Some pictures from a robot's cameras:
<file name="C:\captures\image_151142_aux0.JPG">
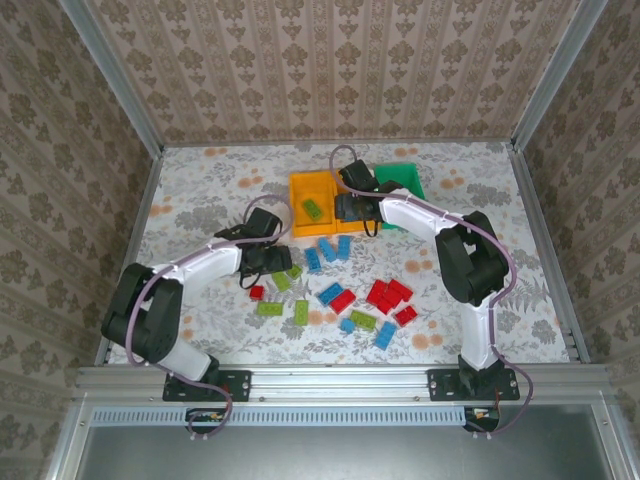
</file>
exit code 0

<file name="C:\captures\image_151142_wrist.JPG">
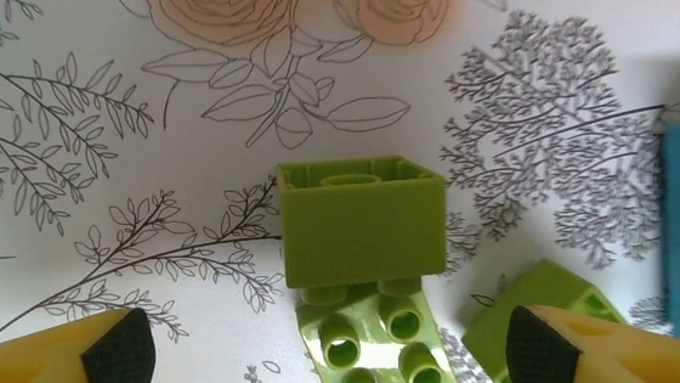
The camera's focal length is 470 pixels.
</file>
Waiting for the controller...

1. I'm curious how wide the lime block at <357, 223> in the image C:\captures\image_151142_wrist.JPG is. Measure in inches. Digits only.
1.2
